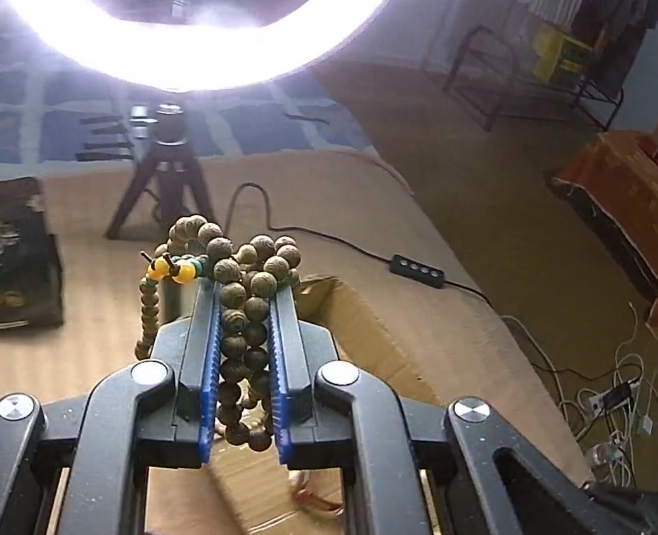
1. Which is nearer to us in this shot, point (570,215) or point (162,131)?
Point (162,131)
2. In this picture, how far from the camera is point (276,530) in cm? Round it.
About 29 cm
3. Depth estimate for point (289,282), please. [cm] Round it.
About 11 cm
